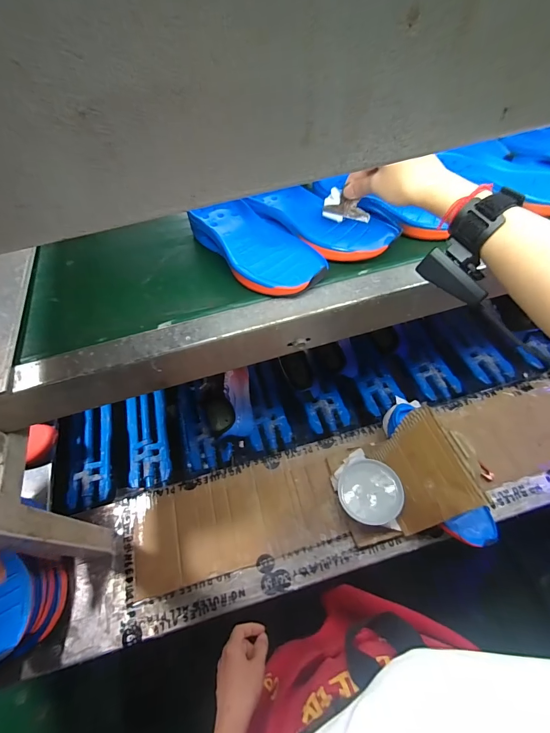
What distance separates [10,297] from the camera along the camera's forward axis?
465mm

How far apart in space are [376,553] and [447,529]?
12.9cm

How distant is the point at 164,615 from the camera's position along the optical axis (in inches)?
22.72

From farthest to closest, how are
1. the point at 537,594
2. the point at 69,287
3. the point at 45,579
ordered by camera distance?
the point at 537,594
the point at 45,579
the point at 69,287

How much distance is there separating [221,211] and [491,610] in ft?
4.589

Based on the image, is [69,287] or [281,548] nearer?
[69,287]

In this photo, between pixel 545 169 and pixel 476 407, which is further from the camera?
pixel 476 407

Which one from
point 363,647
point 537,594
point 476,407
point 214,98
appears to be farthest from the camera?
point 537,594

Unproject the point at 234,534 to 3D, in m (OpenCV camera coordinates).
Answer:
(-0.076, 0.316, 0.631)

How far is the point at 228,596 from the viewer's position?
1.921 feet

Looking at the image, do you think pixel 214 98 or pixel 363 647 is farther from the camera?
pixel 363 647

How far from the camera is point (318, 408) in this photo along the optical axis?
31.28 inches

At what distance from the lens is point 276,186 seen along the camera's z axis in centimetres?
12.1

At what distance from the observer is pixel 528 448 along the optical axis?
2.198 ft

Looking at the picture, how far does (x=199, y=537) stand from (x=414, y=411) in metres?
0.460

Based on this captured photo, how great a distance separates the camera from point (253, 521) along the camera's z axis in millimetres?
641

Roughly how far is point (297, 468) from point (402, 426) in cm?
22.3

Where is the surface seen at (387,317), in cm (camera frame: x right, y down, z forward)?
(16.1, -7.0, 47.8)

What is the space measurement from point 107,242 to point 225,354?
0.870 feet

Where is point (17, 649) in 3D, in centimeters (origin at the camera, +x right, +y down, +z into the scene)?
(-39.8, 43.8, 52.0)

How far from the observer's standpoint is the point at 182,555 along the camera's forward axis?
0.617 metres

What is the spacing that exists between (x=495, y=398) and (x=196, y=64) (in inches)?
32.25

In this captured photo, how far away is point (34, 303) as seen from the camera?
1.509 ft
